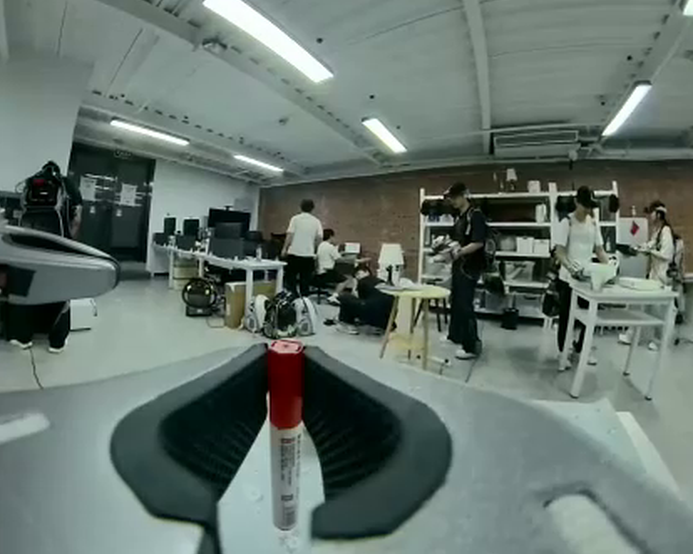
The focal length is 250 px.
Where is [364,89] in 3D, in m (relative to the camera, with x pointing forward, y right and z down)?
(2.416, 0.298, -2.078)

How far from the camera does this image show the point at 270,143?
3894 millimetres

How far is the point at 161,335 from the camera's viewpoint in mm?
2110

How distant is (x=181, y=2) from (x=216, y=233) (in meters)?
2.618

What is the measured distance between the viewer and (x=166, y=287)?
3791 millimetres

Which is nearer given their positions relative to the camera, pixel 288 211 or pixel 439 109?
pixel 439 109

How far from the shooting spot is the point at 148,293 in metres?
3.182

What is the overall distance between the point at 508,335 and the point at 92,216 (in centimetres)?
667.9

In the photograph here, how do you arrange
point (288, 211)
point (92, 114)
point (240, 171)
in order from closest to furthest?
point (92, 114) < point (240, 171) < point (288, 211)

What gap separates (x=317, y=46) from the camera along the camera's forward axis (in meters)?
1.675

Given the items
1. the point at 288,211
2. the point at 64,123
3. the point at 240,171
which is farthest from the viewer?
the point at 288,211

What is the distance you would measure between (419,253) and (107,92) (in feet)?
17.569

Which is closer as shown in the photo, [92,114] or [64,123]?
[64,123]

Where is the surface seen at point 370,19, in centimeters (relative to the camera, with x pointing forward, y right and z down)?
(139.6, 32.1, -196.1)

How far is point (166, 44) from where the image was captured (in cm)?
128.9

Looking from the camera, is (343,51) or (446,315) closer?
(343,51)

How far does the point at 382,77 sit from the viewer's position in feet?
7.220

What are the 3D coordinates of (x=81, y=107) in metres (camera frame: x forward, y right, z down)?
(1.761, -3.619, -2.241)

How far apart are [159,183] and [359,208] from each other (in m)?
3.978

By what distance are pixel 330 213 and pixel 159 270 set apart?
3.733 m

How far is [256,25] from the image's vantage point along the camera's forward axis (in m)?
1.028

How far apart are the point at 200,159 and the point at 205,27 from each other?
3.297 m

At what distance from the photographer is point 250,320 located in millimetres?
2676
